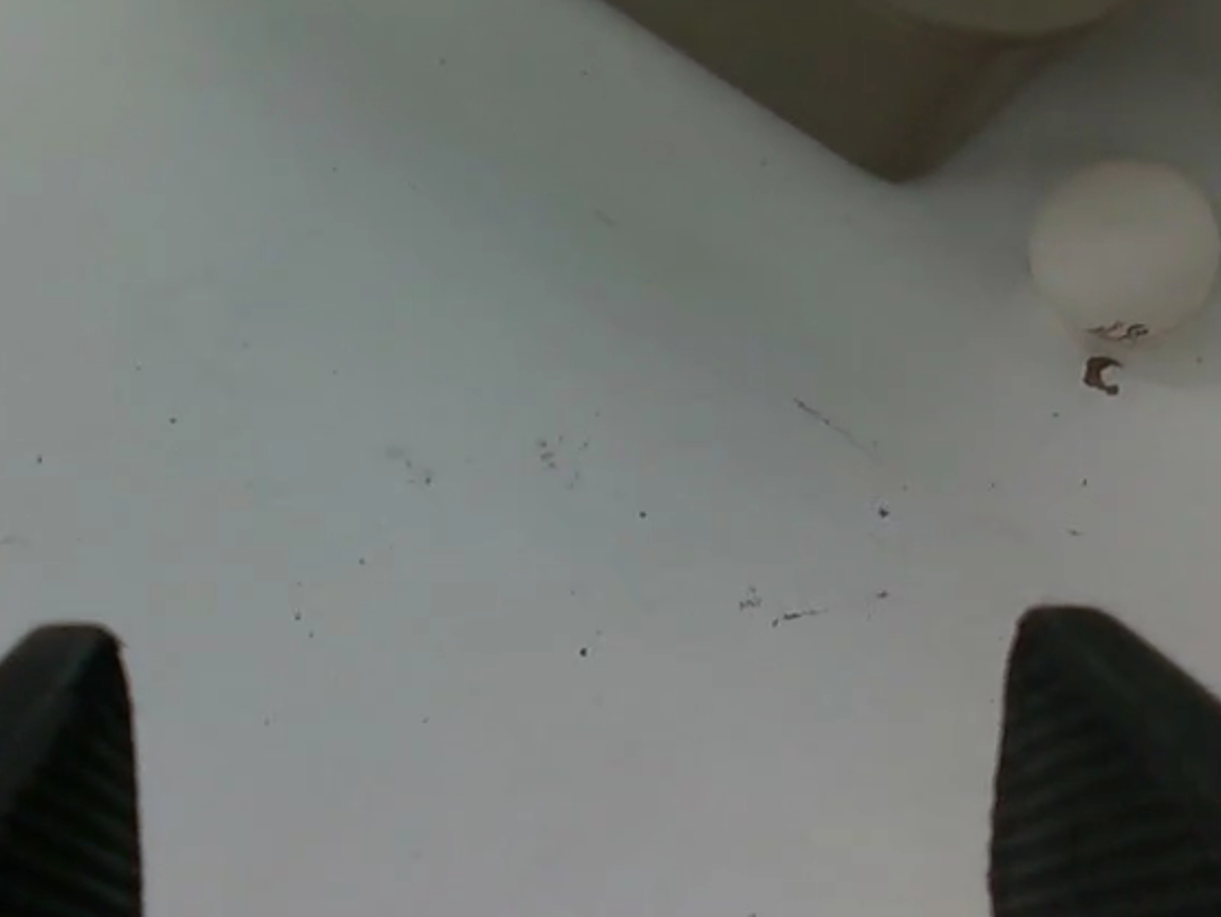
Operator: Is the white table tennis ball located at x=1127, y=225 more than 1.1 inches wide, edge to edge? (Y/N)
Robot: Y
